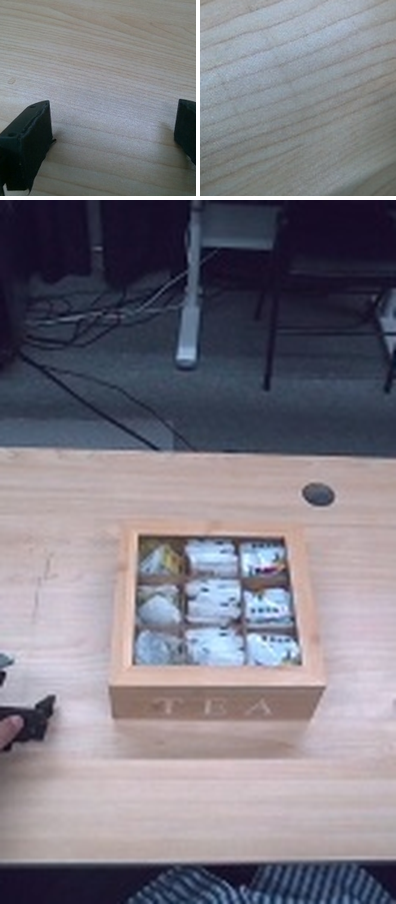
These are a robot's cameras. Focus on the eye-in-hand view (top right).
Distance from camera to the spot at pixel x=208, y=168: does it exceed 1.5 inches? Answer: Yes.
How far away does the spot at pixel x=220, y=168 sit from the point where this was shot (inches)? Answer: 3.5 inches.
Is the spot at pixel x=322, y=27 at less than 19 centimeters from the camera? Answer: Yes.
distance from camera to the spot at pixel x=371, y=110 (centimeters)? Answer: 10.2 centimeters.
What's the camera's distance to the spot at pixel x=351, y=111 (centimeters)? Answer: 10.0 centimeters.
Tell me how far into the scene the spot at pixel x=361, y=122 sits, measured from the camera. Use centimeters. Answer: 10.0 centimeters.
